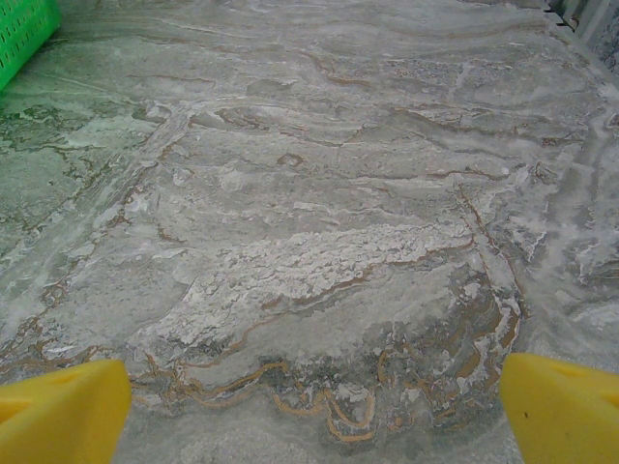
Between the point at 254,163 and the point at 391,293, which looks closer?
the point at 391,293

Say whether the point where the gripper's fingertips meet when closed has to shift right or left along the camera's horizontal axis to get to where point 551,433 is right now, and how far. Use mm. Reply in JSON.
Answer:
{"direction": "right", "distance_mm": 48}

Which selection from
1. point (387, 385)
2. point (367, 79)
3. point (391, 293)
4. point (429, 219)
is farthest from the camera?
point (367, 79)

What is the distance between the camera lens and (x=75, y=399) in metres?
0.07

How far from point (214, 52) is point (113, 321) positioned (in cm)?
22.5

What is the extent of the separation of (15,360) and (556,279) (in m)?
0.23

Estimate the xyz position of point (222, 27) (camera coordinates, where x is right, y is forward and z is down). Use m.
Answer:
(-0.075, 0.321, -0.176)

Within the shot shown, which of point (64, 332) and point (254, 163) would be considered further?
point (254, 163)

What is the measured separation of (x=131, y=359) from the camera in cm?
15.1

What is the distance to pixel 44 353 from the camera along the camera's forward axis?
15.2 cm

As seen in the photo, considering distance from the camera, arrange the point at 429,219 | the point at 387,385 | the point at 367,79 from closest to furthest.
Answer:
the point at 387,385 < the point at 429,219 < the point at 367,79

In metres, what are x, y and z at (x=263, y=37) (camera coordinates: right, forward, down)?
(-0.039, 0.311, -0.162)

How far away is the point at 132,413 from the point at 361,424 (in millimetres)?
85

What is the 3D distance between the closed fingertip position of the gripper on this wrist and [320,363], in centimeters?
5.9

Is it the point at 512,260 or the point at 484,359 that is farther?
the point at 512,260

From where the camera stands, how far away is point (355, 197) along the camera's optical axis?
0.20 metres

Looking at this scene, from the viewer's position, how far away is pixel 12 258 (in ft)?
0.59

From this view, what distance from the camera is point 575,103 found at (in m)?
0.26

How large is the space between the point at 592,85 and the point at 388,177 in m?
0.18

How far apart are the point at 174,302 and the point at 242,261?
35 millimetres

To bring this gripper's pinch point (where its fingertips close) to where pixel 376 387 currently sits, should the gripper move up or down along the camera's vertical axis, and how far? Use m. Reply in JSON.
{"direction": "down", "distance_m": 0.024}

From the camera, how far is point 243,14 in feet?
1.10

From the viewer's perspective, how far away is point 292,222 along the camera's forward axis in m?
0.19

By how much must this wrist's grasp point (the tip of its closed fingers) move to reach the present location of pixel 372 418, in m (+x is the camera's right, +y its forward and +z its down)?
(0.022, 0.045, 0.033)

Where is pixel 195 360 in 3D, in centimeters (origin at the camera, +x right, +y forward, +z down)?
(-4.6, 15.1, 5.1)

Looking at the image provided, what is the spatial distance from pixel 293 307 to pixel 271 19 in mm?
276

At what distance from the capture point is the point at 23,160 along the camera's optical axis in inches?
8.72
